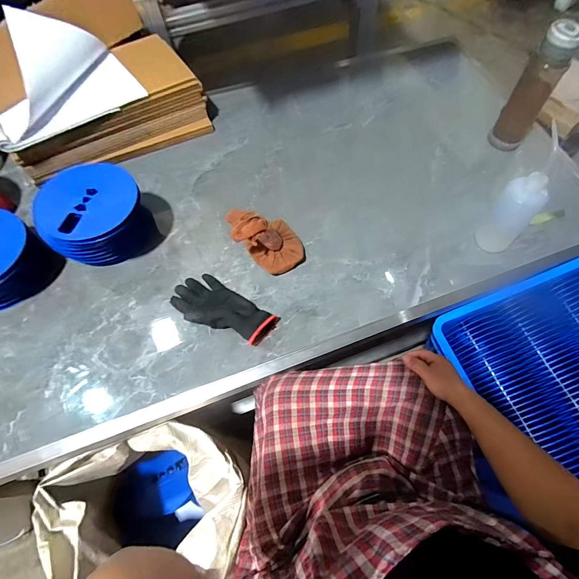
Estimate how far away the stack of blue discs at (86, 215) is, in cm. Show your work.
Edges: (32, 219), (154, 219)
Actual size ≈ 23.7 cm
Apparent size = 154 - 32 = 122 px
Focal length ≈ 320 px
Distance = focal length * actual size / apparent size = 320 * 23.7 / 122 = 62.2 cm
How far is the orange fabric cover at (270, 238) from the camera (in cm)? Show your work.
Edges: (232, 209), (293, 269)
Actual size ≈ 16.2 cm
Apparent size = sqrt((293 - 232)^2 + (269 - 209)^2) = 86 px
Distance = focal length * actual size / apparent size = 320 * 16.2 / 86 = 60.3 cm
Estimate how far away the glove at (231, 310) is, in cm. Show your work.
Edges: (177, 285), (264, 338)
Actual size ≈ 18.8 cm
Apparent size = sqrt((264 - 177)^2 + (338 - 285)^2) = 102 px
Distance = focal length * actual size / apparent size = 320 * 18.8 / 102 = 59.0 cm
